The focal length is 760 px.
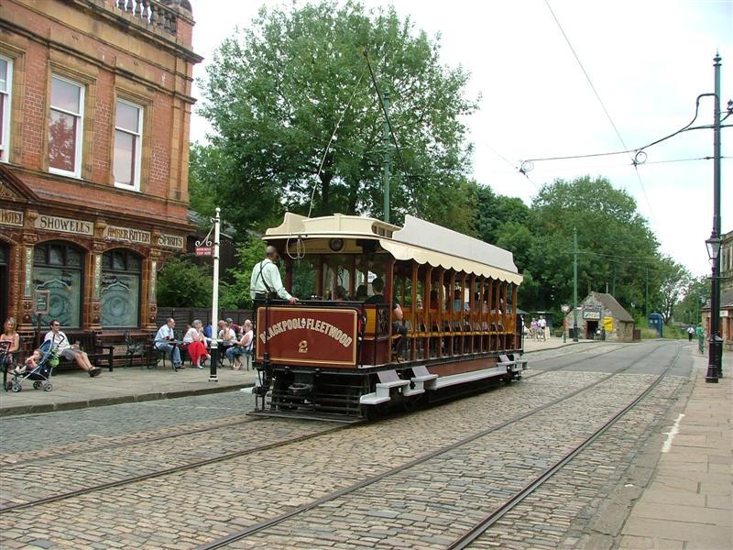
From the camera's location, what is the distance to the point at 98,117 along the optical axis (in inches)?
770

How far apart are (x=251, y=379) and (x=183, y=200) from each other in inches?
261

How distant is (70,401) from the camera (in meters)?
12.9

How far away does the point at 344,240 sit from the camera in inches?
484

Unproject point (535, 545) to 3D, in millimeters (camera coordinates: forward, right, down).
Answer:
(5453, 1213, 1943)

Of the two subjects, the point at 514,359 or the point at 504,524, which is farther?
the point at 514,359

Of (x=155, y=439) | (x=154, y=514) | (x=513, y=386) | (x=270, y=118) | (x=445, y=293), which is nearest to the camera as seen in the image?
(x=154, y=514)

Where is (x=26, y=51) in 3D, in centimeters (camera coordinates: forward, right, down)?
(1748, -783, -513)

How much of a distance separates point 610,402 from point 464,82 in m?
25.2

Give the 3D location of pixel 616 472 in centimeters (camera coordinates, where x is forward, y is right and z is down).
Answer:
(812, 267, 211)

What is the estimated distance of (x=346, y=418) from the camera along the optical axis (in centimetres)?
1117

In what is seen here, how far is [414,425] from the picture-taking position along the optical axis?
11.3 metres

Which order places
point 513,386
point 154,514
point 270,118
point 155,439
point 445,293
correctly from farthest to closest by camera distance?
point 270,118, point 513,386, point 445,293, point 155,439, point 154,514

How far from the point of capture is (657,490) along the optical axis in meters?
7.10

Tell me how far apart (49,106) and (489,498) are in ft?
51.1

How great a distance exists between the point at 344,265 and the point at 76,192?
9.20 m

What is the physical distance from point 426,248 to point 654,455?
205 inches

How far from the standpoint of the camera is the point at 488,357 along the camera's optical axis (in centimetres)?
1678

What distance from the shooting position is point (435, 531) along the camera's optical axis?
572cm

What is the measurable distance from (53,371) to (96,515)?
13.0m

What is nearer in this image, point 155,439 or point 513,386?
point 155,439

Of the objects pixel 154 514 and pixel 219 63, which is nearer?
pixel 154 514

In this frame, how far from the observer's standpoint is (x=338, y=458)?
8.48 metres
